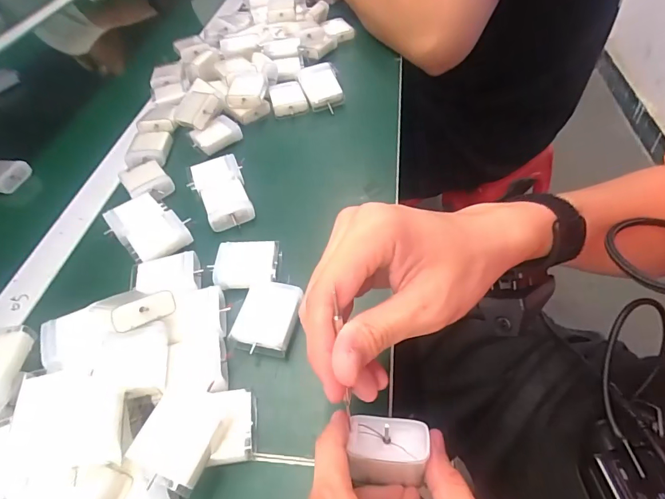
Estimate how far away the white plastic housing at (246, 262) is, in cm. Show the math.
Edge pixels: (212, 265), (277, 265)
True span: about 5.3 cm
Span in pixels = 277 - 212 = 65 px
Focal length: about 420 px
Distance = focal length * true span / span in pixels = 420 * 5.3 / 65 = 34.2 cm
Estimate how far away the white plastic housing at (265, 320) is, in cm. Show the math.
Edge pixels: (277, 282), (252, 353)
True span: about 5.6 cm
Span in pixels = sqrt((277 - 252)^2 + (353 - 282)^2) = 75 px
Distance = focal length * true span / span in pixels = 420 * 5.6 / 75 = 31.4 cm
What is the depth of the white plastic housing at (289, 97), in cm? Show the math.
Edge pixels: (272, 107), (306, 97)
True span: about 4.4 cm
Span in pixels = sqrt((306 - 272)^2 + (107 - 97)^2) = 35 px
Distance = focal length * true span / span in pixels = 420 * 4.4 / 35 = 52.8 cm
